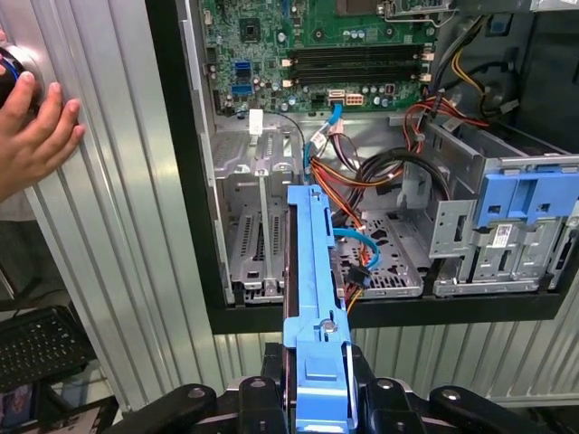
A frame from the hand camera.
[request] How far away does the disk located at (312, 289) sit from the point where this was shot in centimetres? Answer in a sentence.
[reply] Its depth is about 15.7 centimeters.
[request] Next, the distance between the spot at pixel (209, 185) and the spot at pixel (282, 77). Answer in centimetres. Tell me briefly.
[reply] About 17.3 centimeters.
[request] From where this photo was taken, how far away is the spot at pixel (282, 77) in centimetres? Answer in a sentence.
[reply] I'd say 39.3 centimeters.
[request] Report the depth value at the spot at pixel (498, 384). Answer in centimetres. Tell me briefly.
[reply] Around 68.1 centimeters.
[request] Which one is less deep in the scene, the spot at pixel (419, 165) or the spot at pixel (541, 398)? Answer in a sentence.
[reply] I'd say the spot at pixel (419, 165).
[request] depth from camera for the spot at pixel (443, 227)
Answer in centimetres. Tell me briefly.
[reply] 32.4 centimeters from the camera.
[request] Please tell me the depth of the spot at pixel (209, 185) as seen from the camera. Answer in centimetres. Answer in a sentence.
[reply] It's 29.4 centimeters away.
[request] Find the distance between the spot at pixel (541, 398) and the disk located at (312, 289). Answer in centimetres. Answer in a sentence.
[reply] It comes to 81.0 centimeters.
